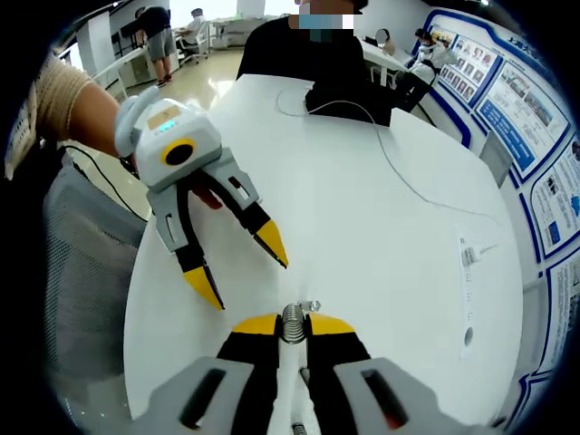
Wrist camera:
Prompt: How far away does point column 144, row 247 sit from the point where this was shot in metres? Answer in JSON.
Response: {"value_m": 0.211}

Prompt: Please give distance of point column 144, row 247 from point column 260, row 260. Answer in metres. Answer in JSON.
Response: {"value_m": 0.173}

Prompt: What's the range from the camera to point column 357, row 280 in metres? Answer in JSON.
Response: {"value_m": 0.237}

